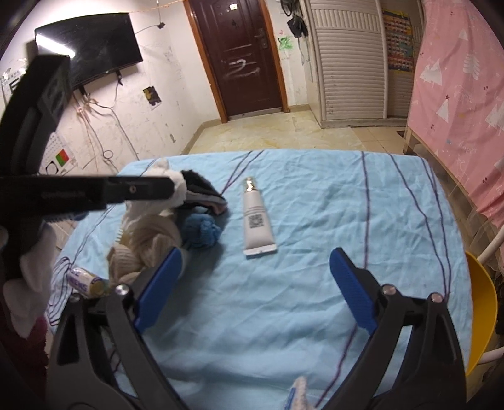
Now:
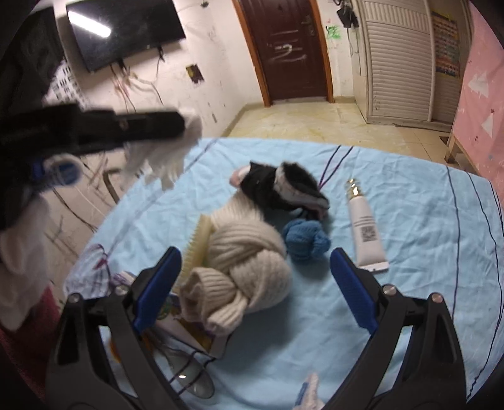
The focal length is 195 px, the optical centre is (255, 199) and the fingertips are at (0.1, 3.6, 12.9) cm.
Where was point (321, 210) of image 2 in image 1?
[216, 205]
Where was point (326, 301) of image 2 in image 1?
[218, 279]
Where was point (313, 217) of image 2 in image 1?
[211, 212]
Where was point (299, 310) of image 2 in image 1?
[194, 288]
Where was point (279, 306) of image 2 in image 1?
[179, 286]
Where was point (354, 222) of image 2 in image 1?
[244, 212]
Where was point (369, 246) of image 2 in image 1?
[256, 232]
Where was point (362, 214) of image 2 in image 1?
[252, 205]
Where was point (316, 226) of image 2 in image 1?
[202, 218]
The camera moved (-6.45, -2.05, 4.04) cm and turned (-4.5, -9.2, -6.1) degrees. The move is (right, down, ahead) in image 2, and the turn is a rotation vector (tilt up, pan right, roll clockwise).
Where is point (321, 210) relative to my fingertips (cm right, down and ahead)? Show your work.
In image 1: (216, 205)
Lens distortion: small
Without the rotation = (216, 205) rotated by (4.5, 9.2, 6.1) degrees = (248, 187)
Parallax in x = 248 - 321 = -73 px
Pixels from centre = 248 - 255 = -7 px
Depth = (focal length × move right - pixels from centre × move ahead) / parallax = (195 × (-6.45) - (-7) × 4.04) / (-73) = (-1257.75 - (-28.28)) / (-73) = -1229.47 / (-73) = 16.8 cm
Right of the camera ≈ 5.9 cm
Down from the camera ≈ 1.0 cm
Offset = (right, down, depth) - fingertips = (5.9, 1.0, 16.8) - (0.1, 3.6, 12.9) = (5.8, -2.6, 3.9) cm
Is that point where the fingertips would close? no
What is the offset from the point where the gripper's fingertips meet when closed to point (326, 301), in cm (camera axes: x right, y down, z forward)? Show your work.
In image 1: (218, 279)
Lens distortion: too large to triangulate
Depth by eye ≈ 12.1 cm
Right of the camera ≈ 5.2 cm
Down from the camera ≈ 7.5 cm
Offset = (right, down, depth) - fingertips = (5.2, 7.5, 12.1) - (0.1, 3.6, 12.9) = (5.1, 3.9, -0.8) cm
Is that point where the fingertips would close? no
